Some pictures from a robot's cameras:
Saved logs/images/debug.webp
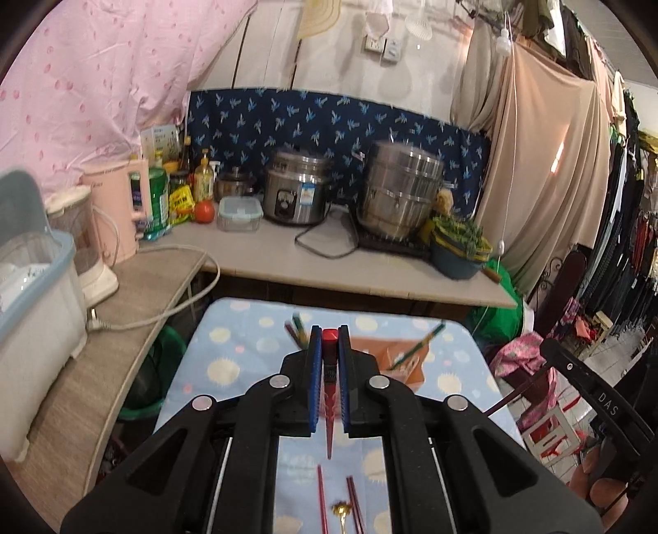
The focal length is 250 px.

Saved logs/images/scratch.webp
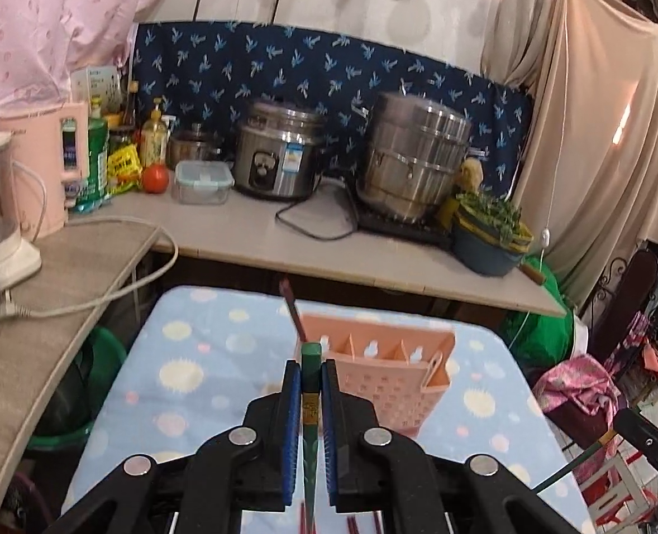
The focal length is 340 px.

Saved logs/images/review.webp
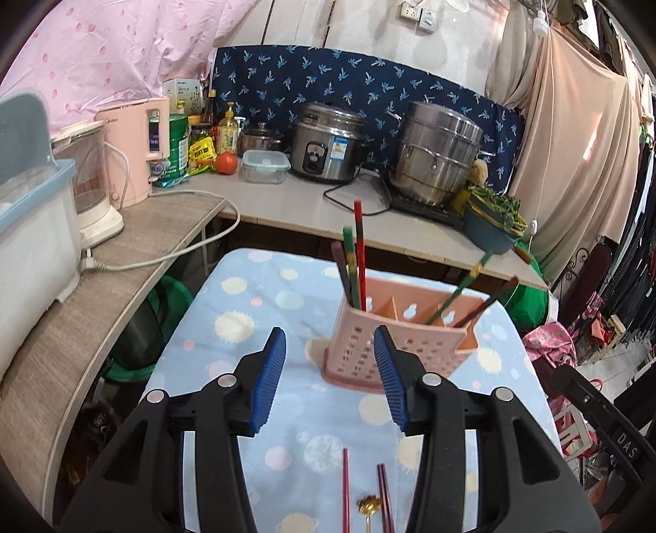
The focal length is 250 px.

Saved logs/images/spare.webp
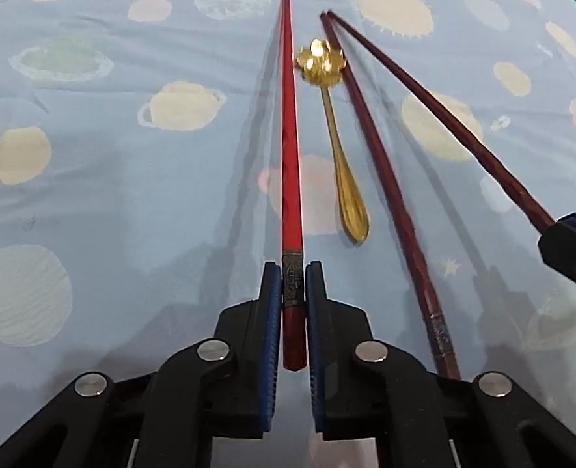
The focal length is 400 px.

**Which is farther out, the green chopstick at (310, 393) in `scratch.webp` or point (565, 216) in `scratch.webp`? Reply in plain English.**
Comparing the green chopstick at (310, 393) in `scratch.webp` with point (565, 216) in `scratch.webp`, the object at greater depth is point (565, 216) in `scratch.webp`.

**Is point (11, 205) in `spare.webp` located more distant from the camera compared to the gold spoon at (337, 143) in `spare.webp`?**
no

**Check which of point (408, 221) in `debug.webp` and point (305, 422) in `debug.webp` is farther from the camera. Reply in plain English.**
Comparing point (305, 422) in `debug.webp` and point (408, 221) in `debug.webp`, the more distant object is point (408, 221) in `debug.webp`.

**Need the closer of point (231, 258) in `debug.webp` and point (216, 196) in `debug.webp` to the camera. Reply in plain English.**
In the depth comparison of point (231, 258) in `debug.webp` and point (216, 196) in `debug.webp`, the closer one is point (231, 258) in `debug.webp`.

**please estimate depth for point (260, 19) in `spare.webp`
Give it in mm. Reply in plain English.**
Point (260, 19) in `spare.webp` appears at a camera distance of 228 mm.

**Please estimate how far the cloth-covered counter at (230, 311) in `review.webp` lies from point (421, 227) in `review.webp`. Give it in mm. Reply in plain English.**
Going straight from the cloth-covered counter at (230, 311) in `review.webp` to point (421, 227) in `review.webp` covers 596 mm.

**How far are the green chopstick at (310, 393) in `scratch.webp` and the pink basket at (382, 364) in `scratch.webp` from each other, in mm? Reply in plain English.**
Between the green chopstick at (310, 393) in `scratch.webp` and the pink basket at (382, 364) in `scratch.webp`, the distance is 225 mm.

